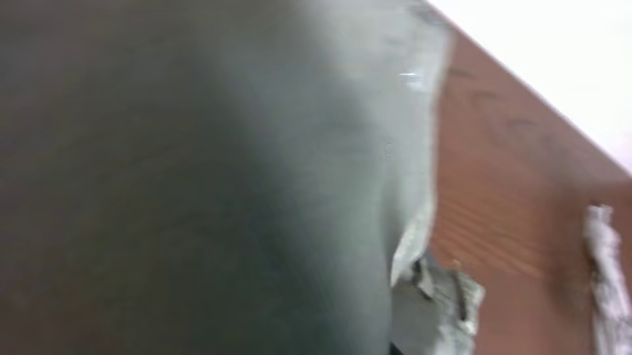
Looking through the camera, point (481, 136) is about 510 mm away.
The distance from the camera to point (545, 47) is 511 mm.
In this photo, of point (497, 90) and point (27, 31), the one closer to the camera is point (27, 31).
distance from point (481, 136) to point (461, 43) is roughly 153 mm
